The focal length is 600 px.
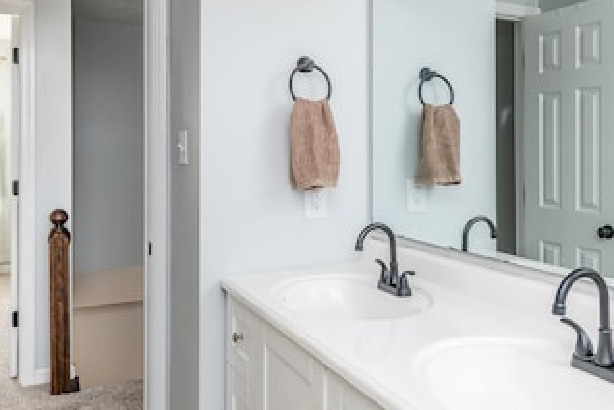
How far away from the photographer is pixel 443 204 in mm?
1930

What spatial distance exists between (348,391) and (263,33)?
1.27 m

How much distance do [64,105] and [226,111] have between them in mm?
1750

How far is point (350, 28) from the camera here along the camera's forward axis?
2.16m

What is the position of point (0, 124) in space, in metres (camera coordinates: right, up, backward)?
(-3.07, 0.84, -6.43)

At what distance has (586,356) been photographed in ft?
3.81

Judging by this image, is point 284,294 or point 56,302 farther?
point 56,302

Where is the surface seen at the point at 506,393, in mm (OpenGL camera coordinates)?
(434, -402, -1278)

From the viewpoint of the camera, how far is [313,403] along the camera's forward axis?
1386 mm

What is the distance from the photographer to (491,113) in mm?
1695

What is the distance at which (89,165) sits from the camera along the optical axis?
15.6 ft

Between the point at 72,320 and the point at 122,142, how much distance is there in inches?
68.6

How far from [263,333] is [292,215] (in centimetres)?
54

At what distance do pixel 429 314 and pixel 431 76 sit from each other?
0.82 metres

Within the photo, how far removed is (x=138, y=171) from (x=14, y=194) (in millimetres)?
1512

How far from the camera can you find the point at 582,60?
4.52ft

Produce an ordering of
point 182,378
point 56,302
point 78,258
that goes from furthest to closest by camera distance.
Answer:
point 78,258 > point 56,302 > point 182,378

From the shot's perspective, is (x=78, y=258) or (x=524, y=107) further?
(x=78, y=258)

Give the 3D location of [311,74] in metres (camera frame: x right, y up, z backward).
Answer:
(0.02, 0.47, -2.12)

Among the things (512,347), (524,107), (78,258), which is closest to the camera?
(512,347)

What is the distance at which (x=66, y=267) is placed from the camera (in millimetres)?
3373

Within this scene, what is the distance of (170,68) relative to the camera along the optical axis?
234 cm

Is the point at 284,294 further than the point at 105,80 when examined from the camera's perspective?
No
